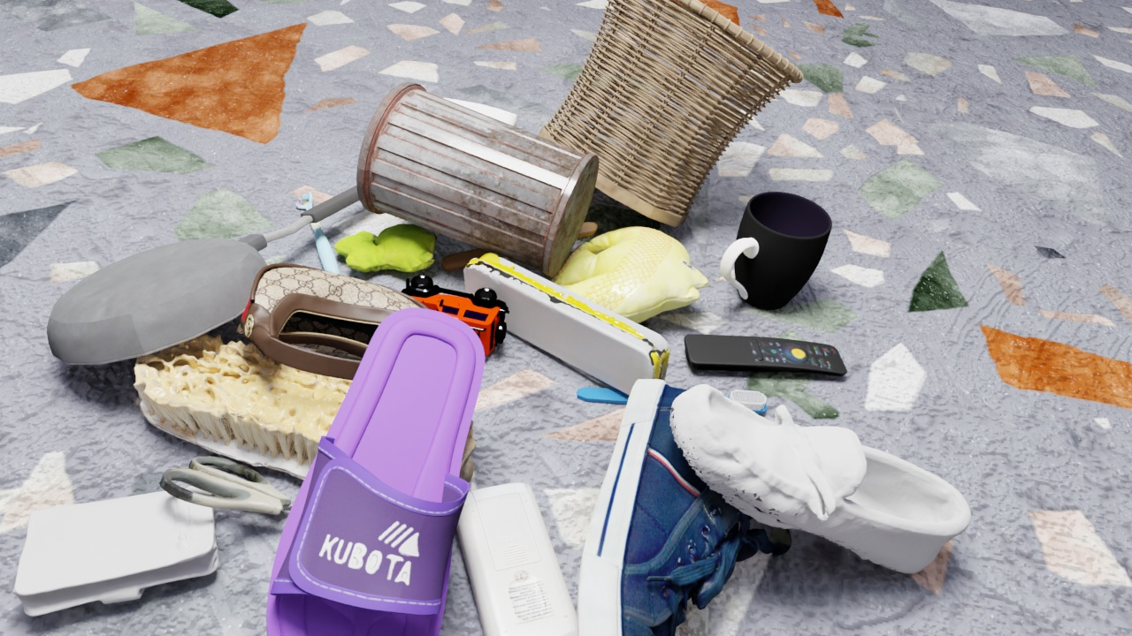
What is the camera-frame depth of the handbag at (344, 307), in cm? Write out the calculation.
Edges: (268, 264), (420, 307)
True span across the view ~ 12.4 cm
Span in pixels = sqrt((420 - 268)**2 + (307 - 264)**2) = 158 px
Focal length ~ 810 px
Depth = focal length * true span / span in pixels = 810 * 12.4 / 158 = 63.6 cm
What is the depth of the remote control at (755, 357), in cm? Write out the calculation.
Edges: (685, 351), (841, 358)
True span across the view ~ 14.5 cm
Span in pixels = sqrt((841 - 685)**2 + (358 - 351)**2) = 156 px
Depth = focal length * true span / span in pixels = 810 * 14.5 / 156 = 75.3 cm
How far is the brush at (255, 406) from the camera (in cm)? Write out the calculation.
Edges: (136, 361), (325, 432)
True span across the view ~ 15.3 cm
Span in pixels = sqrt((325 - 136)**2 + (432 - 361)**2) = 202 px
Depth = focal length * true span / span in pixels = 810 * 15.3 / 202 = 61.4 cm
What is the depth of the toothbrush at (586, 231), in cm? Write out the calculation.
Edges: (442, 265), (597, 228)
True span across the view ~ 16.5 cm
Span in pixels = sqrt((597 - 442)**2 + (265 - 228)**2) = 159 px
Depth = focal length * true span / span in pixels = 810 * 16.5 / 159 = 84.1 cm
